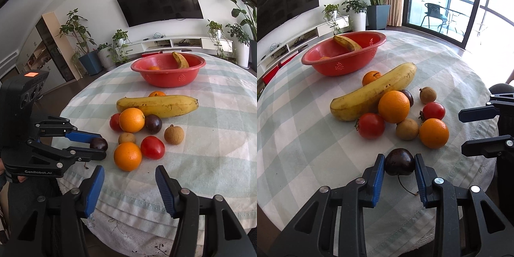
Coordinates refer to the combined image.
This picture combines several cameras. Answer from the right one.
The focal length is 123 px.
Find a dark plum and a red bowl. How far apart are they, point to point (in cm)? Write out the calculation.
Dark plum: pixel (400, 161), depth ≈ 11.0 cm
Red bowl: pixel (371, 54), depth ≈ 20.8 cm
Offset in the image plane ≈ 18.3 cm
Depth offset = 20.8 - 11.0 = 9.8 cm
Total distance = √(offset in the image plane² + depth offset²) = √(18.3² + 9.8²) = 20.8 cm
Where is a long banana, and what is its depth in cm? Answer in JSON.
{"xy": [374, 93], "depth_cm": 15.0}
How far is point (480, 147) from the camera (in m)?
0.098
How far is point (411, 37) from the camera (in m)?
0.365
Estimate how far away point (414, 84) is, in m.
0.215
